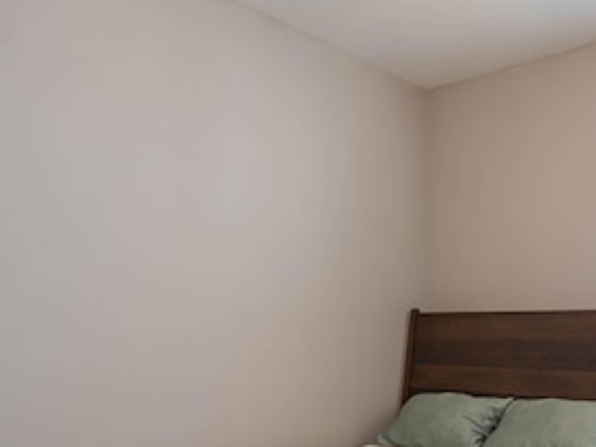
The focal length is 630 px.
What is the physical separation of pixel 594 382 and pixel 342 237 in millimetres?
1459

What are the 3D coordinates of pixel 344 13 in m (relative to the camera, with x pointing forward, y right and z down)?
(3.04, 0.24, -0.94)

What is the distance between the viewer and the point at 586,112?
2.99 metres

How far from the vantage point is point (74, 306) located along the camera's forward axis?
244 centimetres

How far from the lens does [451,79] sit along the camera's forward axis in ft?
12.0

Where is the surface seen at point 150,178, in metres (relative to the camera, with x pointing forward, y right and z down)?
(2.68, -0.54, -0.16)

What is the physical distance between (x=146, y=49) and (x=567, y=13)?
179cm

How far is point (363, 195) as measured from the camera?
344cm

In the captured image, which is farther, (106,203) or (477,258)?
(477,258)

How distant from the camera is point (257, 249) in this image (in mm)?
2968

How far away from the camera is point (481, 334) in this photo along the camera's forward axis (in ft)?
10.3

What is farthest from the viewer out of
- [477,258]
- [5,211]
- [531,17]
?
[477,258]

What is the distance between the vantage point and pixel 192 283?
8.99 ft

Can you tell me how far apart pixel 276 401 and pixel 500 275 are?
1361mm

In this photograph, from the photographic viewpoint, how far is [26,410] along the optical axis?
2.29 metres

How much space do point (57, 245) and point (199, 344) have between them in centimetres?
65

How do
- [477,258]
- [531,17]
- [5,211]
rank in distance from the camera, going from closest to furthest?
[5,211] → [531,17] → [477,258]

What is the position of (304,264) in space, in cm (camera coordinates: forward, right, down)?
(313, 5, 21)

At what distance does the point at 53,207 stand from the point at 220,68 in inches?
37.2

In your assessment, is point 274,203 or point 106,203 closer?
point 106,203

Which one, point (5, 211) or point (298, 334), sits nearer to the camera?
point (5, 211)

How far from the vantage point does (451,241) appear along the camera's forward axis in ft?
11.7

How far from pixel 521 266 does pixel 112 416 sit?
2053 mm
